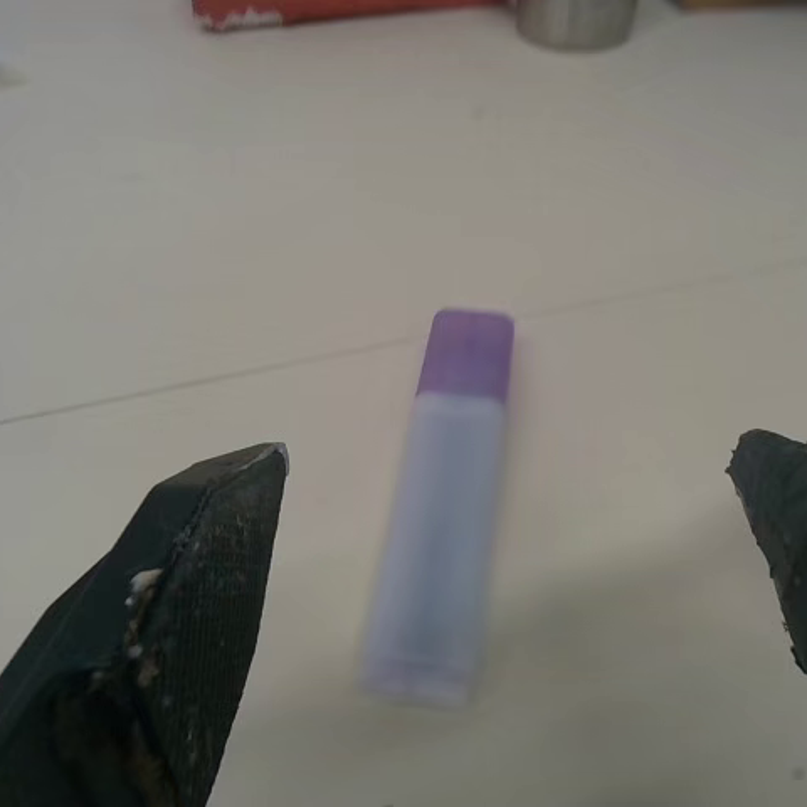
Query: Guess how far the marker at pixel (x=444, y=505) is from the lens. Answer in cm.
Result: about 18.5 cm
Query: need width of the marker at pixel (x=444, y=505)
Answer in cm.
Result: about 2.9 cm
